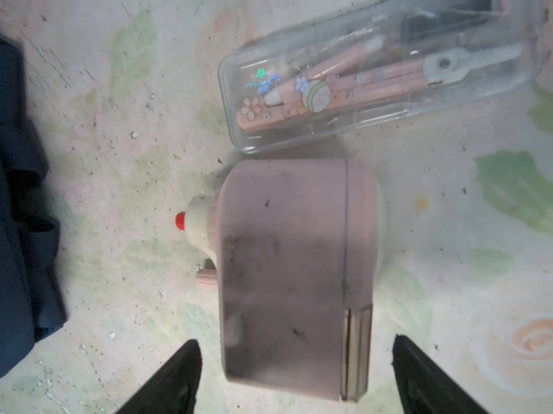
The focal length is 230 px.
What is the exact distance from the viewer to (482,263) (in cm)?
11.5

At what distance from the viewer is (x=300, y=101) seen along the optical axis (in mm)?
128

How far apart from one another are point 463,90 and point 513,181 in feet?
0.163

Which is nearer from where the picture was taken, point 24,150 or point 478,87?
point 478,87

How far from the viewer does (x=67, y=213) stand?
0.574ft

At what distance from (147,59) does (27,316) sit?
173 millimetres

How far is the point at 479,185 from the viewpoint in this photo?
112mm

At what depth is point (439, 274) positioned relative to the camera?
0.395 feet

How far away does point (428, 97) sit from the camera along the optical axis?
0.114 metres

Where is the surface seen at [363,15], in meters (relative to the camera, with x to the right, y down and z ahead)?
(0.044, -0.090, 0.118)

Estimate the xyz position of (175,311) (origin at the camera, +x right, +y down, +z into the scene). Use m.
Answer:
(-0.069, 0.068, 0.163)

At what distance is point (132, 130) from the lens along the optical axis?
156 mm

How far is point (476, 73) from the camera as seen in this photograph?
10.8 centimetres

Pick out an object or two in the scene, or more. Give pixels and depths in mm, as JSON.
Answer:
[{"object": "floral-printed table", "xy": [495, 286], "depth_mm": 114}]

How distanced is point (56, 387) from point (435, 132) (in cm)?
32.5

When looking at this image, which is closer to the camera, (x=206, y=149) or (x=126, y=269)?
(x=206, y=149)

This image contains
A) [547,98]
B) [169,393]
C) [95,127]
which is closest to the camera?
[169,393]

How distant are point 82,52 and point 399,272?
8.97 inches
